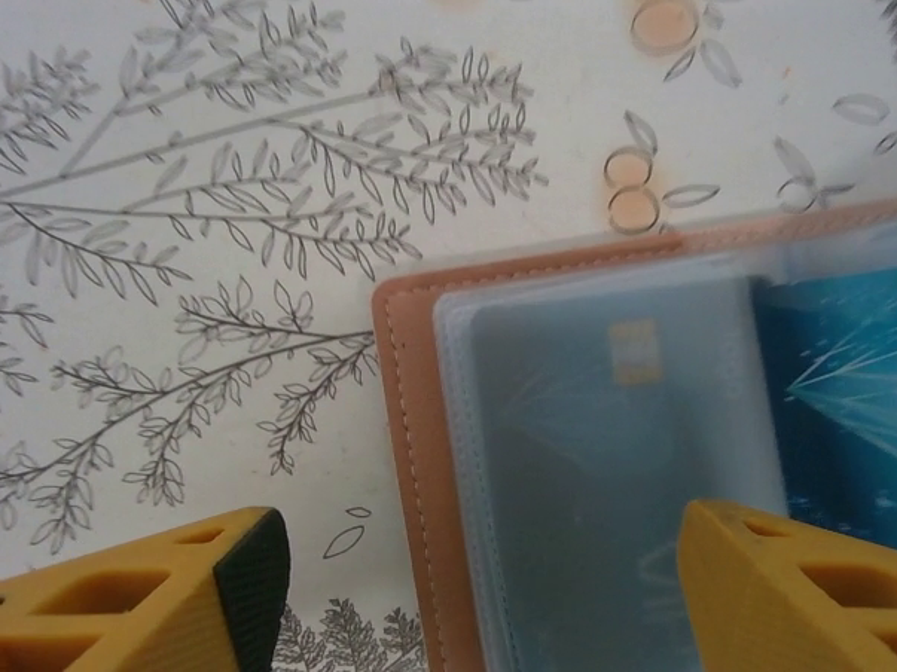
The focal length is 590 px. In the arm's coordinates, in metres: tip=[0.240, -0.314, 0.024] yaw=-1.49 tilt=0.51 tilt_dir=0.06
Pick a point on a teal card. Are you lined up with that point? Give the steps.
Teal card: pixel (870, 390)
Going straight down, the gripper lands at: (481, 510)
Offset right in the image ≈ 0.064 m
Offset up in the image ≈ 0.021 m
Image right, in the arm's axes = (cos(yaw), sin(yaw)) = (cos(-1.49), sin(-1.49)) = (0.081, -0.997)
Image up, in the arm's axes = (-sin(yaw), cos(yaw)) = (0.997, 0.081)
Move = offset right × image right + offset up × image up = 0.064 × (0.081, -0.997) + 0.021 × (0.997, 0.081) = (0.026, -0.062) m
Goal = tip + move = (0.240, -0.314) + (0.026, -0.062) = (0.266, -0.376) m
Distance to move = √(0.026² + (-0.062)²) = 0.067 m
Lined up (within 0.02 m)? 0.067 ≥ 0.02, so no
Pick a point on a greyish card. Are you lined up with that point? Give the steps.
Greyish card: pixel (610, 420)
Going straight down, the gripper lands at: (481, 510)
Offset right in the image ≈ 0.023 m
Offset up in the image ≈ 0.016 m
Image right, in the arm's axes = (cos(yaw), sin(yaw)) = (cos(-1.49), sin(-1.49)) = (0.081, -0.997)
Image up, in the arm's axes = (-sin(yaw), cos(yaw)) = (0.997, 0.081)
Move = offset right × image right + offset up × image up = 0.023 × (0.081, -0.997) + 0.016 × (0.997, 0.081) = (0.018, -0.022) m
Goal = tip + move = (0.240, -0.314) + (0.018, -0.022) = (0.258, -0.336) m
Distance to move = √(0.018² + (-0.022)²) = 0.028 m
Lined up (within 0.02 m)? 0.028 ≥ 0.02, so no
